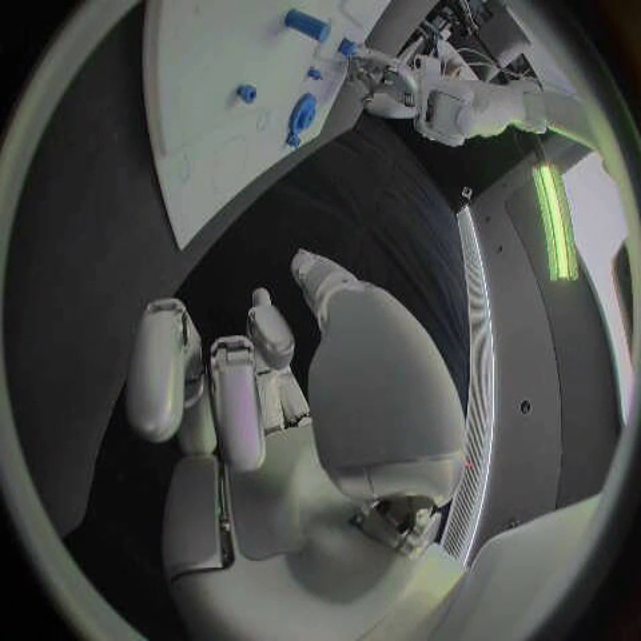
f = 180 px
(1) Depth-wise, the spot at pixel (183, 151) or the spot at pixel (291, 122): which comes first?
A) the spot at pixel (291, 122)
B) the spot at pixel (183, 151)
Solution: B
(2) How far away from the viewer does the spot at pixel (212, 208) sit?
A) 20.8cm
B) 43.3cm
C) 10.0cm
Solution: A
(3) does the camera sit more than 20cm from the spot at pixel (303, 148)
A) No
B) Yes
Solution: B
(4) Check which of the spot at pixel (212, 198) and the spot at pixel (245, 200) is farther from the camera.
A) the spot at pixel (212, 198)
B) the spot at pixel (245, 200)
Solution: B
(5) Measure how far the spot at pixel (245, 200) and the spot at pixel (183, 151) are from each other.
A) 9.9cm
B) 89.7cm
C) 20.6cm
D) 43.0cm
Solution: C
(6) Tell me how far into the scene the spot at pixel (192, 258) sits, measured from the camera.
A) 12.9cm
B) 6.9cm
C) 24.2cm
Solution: C
